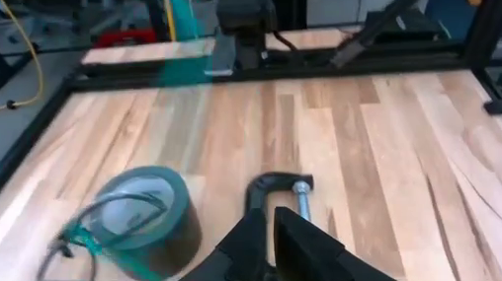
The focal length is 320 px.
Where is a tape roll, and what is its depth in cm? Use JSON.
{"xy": [152, 249], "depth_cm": 30.1}
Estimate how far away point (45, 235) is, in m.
0.409
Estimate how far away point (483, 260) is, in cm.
31.2
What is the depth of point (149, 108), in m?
0.569
